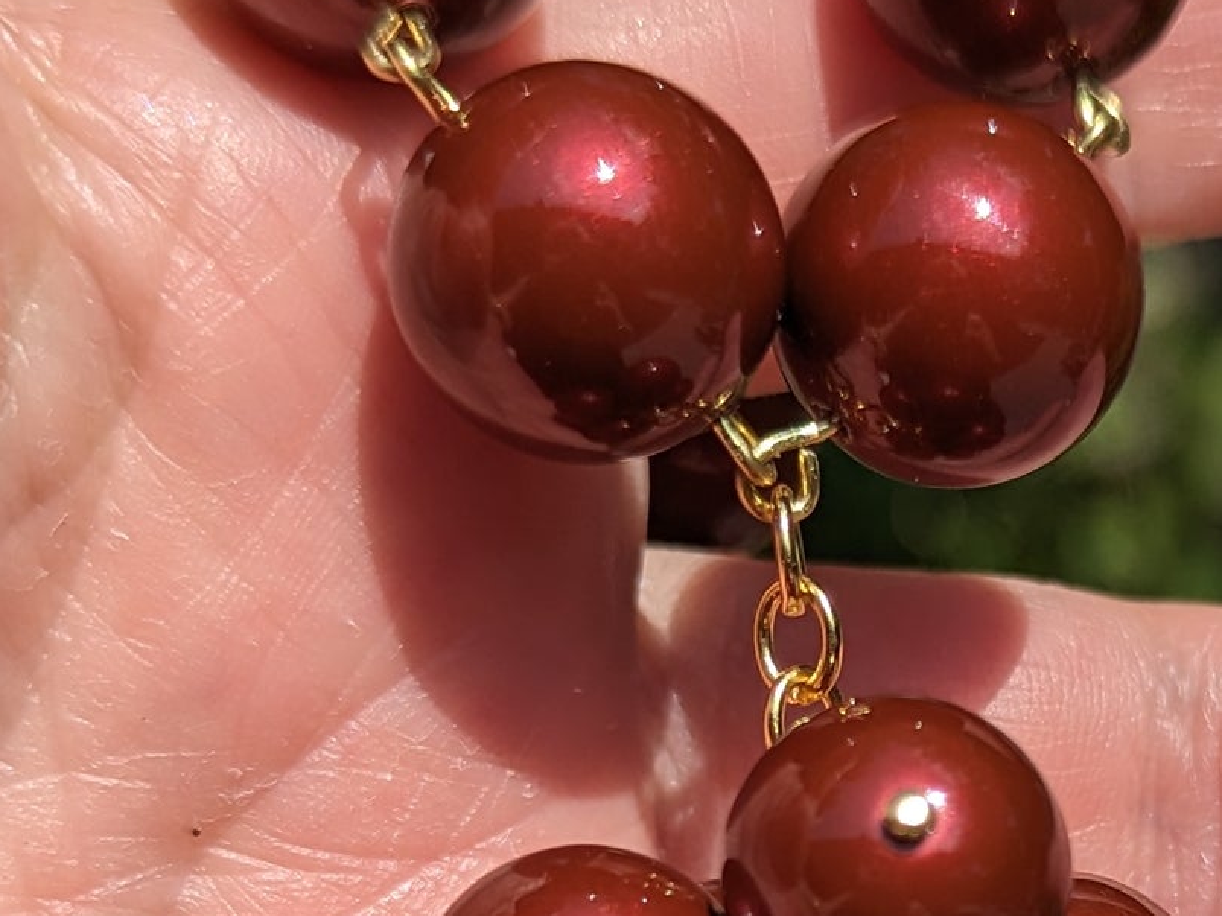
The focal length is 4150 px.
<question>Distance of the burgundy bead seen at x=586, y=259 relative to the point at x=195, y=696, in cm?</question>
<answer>Around 3 centimetres, point to point.</answer>
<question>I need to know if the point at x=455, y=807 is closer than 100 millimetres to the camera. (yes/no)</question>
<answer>no</answer>
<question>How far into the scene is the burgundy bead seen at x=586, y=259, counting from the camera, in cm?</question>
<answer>19 centimetres, roughly.</answer>
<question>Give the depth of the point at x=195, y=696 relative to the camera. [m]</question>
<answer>0.21 metres or so.</answer>
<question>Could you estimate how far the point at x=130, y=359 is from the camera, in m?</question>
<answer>I'd say 0.20 metres.</answer>
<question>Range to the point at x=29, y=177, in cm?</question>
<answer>The depth is 20 centimetres.</answer>
